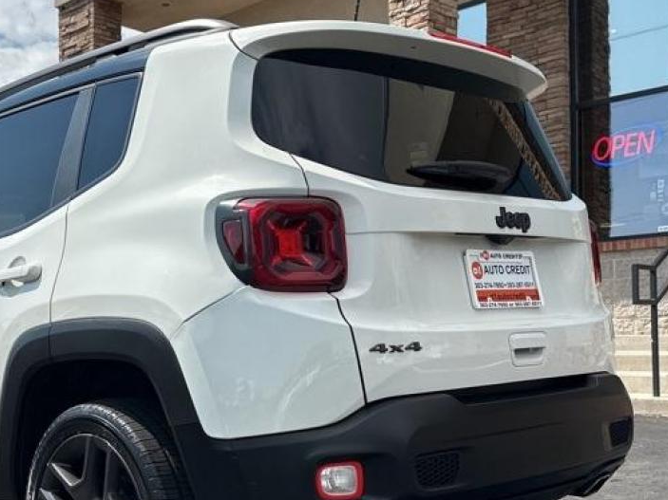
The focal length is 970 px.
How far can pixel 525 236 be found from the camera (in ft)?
10.3

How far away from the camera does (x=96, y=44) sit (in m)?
15.2

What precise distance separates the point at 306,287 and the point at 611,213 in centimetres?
1030

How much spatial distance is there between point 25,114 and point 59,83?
9.0 inches

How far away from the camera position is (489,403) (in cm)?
275

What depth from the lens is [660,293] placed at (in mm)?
9553

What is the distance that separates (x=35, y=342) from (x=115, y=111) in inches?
31.4

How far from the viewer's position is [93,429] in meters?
2.86

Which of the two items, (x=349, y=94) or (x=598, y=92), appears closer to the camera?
(x=349, y=94)

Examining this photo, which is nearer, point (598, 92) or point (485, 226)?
point (485, 226)

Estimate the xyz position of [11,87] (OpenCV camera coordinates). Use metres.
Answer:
(-1.29, -0.65, 3.83)

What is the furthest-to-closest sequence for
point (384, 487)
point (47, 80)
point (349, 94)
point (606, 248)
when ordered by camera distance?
point (606, 248) → point (47, 80) → point (349, 94) → point (384, 487)

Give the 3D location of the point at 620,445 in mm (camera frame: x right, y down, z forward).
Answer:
(931, 645, 3240)

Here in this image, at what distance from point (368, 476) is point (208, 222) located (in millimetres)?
803

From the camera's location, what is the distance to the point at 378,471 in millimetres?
2474

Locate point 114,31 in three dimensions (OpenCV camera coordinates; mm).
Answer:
(-3517, -3484, 15500)

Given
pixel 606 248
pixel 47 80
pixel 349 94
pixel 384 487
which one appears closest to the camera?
pixel 384 487

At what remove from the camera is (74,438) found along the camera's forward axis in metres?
2.92

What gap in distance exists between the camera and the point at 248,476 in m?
2.50

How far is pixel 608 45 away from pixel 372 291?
10813 mm

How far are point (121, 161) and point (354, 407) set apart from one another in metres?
1.11

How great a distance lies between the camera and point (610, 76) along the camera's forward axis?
41.0 ft
